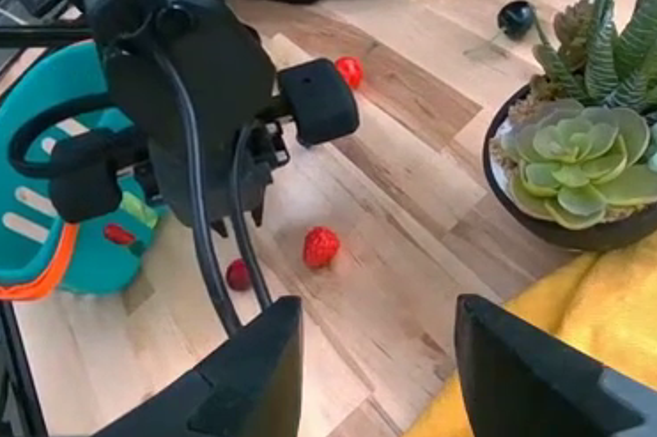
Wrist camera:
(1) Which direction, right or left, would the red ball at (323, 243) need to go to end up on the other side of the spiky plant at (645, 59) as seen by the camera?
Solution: right
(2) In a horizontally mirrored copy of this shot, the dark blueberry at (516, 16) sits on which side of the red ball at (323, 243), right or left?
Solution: left
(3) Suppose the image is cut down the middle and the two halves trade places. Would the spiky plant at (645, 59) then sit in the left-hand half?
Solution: yes
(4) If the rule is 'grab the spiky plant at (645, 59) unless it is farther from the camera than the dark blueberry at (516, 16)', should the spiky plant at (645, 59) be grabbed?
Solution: yes
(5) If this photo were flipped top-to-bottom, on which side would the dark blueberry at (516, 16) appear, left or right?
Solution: right
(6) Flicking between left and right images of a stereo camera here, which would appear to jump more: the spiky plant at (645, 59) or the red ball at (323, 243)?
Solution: the spiky plant
